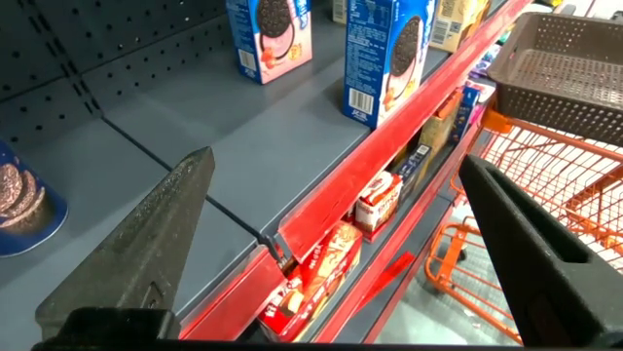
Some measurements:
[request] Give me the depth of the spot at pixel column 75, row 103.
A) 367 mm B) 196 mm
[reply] A) 367 mm
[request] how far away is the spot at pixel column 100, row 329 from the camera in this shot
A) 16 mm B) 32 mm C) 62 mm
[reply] C) 62 mm
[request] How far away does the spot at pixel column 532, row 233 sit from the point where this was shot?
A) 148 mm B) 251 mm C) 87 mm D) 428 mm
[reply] C) 87 mm
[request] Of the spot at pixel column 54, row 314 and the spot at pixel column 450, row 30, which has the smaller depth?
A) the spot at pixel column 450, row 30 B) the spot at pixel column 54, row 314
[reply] B) the spot at pixel column 54, row 314
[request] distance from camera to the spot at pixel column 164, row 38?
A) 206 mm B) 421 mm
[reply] B) 421 mm
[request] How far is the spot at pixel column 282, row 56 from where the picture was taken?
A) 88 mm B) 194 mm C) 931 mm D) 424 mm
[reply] D) 424 mm
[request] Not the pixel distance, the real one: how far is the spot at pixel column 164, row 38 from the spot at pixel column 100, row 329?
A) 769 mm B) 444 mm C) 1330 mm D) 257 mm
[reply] B) 444 mm
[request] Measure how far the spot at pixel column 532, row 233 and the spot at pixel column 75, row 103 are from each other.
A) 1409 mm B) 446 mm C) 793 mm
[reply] B) 446 mm
